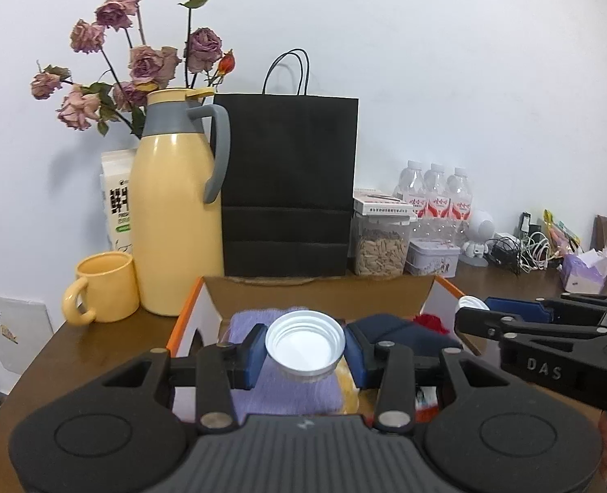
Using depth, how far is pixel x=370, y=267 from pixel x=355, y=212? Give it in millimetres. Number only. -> 106
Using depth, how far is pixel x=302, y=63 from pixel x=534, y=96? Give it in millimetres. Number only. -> 666
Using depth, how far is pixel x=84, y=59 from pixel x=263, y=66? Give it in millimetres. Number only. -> 437
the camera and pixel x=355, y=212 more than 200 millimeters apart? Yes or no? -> yes
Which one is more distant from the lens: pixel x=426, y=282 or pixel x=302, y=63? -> pixel x=302, y=63
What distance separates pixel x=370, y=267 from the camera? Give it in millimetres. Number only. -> 560
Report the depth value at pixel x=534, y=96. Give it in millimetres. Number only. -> 601
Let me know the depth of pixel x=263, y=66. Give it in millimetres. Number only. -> 537
